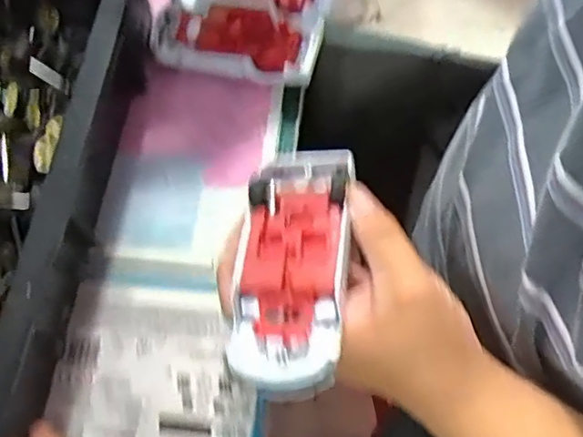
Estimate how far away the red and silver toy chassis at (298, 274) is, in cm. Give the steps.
Endpoints: (301, 150), (278, 400)
Physical size ≈ 12.6 cm
Size in the image = √((301 - 278)² + (400 - 150)²) = 251 px
Focal length ≈ 580 px
Depth = focal length × physical size / size in the image = 580 × 12.6 / 251 = 29.1 cm
